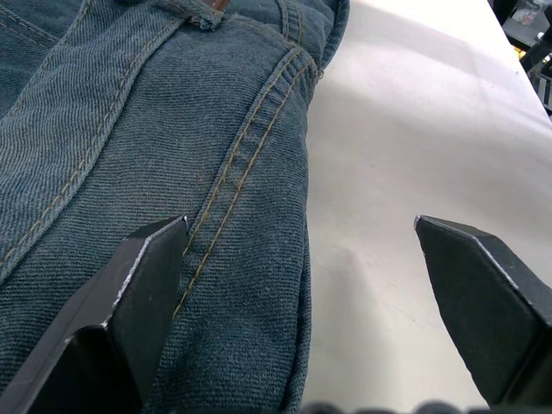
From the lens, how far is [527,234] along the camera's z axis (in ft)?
0.514

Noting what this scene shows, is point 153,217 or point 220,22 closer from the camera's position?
point 153,217

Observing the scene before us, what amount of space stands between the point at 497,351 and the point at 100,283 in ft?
0.256

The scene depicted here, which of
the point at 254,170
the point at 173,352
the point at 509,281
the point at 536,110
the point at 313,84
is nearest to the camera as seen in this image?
the point at 509,281

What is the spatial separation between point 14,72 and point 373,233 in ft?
0.508

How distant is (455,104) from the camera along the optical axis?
22.7 centimetres

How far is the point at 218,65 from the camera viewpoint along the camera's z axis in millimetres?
136

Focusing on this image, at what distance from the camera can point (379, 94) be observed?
211 mm

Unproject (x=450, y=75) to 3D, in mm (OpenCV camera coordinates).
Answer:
(132, -98, 257)

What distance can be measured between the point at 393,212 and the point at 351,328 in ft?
0.195

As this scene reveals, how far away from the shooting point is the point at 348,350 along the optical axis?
102mm

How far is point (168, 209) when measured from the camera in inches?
4.18

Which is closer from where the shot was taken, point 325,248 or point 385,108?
point 325,248

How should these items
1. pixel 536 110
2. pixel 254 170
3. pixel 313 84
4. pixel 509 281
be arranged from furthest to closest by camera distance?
pixel 536 110 → pixel 313 84 → pixel 254 170 → pixel 509 281

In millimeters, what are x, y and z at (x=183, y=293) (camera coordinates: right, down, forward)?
(-26, 25, 95)

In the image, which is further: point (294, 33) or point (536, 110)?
point (536, 110)

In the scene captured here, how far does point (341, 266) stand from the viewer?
12.2 centimetres

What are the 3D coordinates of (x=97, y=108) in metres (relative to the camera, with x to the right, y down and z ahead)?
(-0.062, -0.034, 0.119)

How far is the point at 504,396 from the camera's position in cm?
6.5

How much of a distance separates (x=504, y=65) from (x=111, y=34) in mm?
311

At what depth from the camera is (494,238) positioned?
0.249ft

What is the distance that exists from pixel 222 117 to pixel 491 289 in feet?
0.322
